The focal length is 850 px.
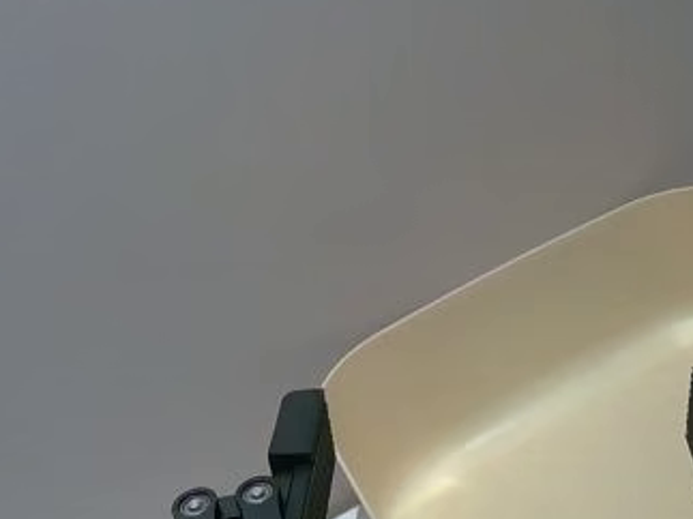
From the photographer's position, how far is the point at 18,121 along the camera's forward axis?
13.02 inches

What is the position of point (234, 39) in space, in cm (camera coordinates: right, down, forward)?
(-4.4, -8.9, 34.8)

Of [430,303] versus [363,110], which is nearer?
[363,110]

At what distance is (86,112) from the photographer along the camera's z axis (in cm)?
33.8

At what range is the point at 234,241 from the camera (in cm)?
37.1

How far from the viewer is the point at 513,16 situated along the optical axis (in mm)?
387

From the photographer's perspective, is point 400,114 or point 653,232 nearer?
point 400,114

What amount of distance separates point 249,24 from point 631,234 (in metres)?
0.221

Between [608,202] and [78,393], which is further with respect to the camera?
[608,202]

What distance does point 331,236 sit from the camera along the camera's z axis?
385 mm

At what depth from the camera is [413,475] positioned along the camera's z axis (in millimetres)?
404

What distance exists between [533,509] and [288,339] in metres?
0.133

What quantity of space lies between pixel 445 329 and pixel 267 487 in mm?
251

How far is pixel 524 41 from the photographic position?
1.289ft

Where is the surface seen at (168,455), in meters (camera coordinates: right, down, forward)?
(-0.076, 0.085, 0.385)

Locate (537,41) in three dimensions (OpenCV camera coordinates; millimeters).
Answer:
(91, -105, 395)

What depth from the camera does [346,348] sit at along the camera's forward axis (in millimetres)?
402

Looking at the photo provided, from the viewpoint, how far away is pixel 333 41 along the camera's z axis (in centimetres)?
36.2

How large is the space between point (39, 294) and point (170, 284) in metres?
0.049

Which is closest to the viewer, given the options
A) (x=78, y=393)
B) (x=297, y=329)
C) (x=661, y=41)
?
(x=78, y=393)

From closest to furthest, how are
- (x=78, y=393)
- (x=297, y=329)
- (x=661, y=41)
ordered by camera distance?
(x=78, y=393), (x=297, y=329), (x=661, y=41)

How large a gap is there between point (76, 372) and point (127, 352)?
0.021 meters

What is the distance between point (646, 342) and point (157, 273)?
25.2 cm
